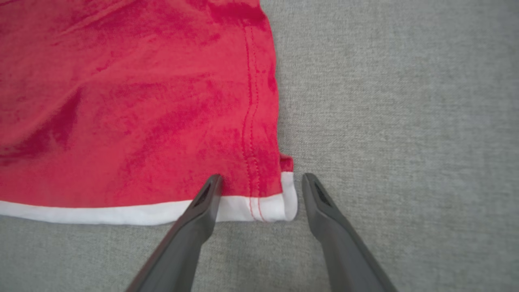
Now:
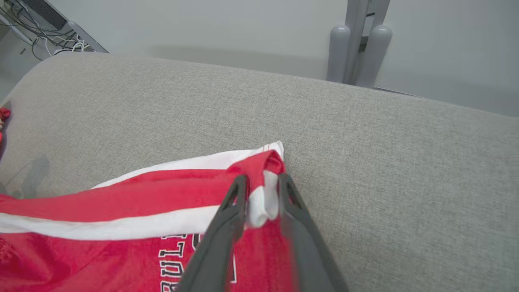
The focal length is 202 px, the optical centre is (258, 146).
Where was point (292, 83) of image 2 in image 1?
out of view
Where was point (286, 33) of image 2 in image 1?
out of view
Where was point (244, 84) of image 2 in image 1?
out of view
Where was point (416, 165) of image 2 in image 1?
out of view
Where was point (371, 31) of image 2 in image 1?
out of view
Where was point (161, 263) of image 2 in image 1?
out of view
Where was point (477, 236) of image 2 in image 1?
out of view
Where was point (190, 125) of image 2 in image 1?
out of view
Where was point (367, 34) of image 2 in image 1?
out of view
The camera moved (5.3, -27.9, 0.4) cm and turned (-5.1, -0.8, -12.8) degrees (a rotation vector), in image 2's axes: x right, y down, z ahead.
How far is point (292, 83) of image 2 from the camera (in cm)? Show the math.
Match in image 1: out of view, so can't triangulate
Depth ≈ 23.3 cm
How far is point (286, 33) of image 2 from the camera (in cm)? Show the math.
Match in image 1: out of view, so can't triangulate
Depth ≈ 43.4 cm
